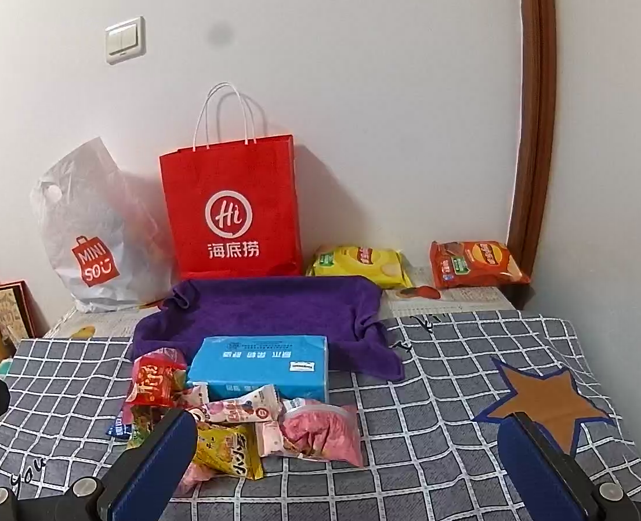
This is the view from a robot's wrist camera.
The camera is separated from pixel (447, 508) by 0.24 metres.
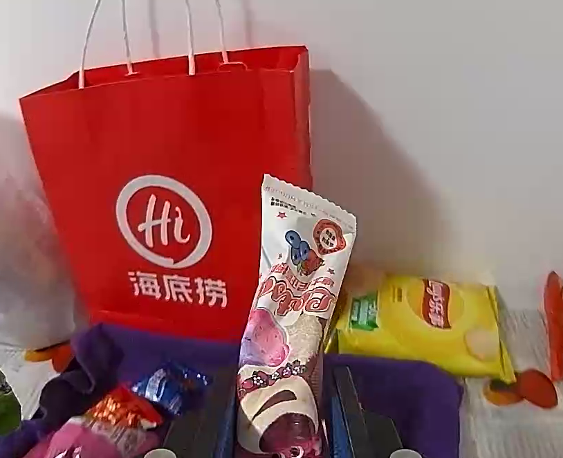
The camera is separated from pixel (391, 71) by 0.34 metres.
